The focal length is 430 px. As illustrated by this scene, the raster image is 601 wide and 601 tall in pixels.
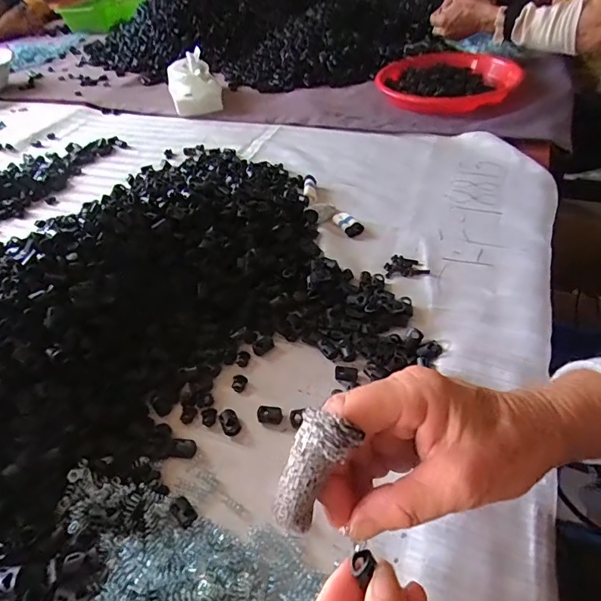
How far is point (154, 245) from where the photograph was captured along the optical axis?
421 millimetres

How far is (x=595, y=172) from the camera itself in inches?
28.24

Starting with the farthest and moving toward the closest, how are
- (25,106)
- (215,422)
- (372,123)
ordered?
(25,106)
(372,123)
(215,422)

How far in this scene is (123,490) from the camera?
29.9 centimetres

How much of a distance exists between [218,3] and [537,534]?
118.5cm

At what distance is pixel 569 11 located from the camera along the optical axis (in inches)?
20.80

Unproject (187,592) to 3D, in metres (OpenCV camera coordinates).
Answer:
(-0.065, 0.168, 0.248)

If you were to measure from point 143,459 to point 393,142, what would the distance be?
0.54 m

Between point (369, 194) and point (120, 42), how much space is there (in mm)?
907

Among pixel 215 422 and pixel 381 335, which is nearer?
pixel 215 422

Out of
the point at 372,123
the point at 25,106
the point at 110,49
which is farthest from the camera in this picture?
the point at 110,49

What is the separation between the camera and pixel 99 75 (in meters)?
1.01

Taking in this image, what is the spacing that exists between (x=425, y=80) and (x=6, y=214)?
0.66 metres

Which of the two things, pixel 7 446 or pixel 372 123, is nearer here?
pixel 7 446

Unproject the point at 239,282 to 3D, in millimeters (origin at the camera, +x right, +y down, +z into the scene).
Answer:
(-61, -18, 431)

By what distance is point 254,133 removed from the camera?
0.74 metres

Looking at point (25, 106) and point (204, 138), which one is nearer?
point (204, 138)

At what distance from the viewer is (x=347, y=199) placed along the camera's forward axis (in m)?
0.56

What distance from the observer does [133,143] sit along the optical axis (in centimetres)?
76.7

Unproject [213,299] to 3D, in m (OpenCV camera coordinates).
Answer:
(-0.086, -0.001, 0.422)

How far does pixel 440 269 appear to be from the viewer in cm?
45.2

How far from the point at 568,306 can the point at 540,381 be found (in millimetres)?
357

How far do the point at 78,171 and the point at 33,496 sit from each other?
569 mm
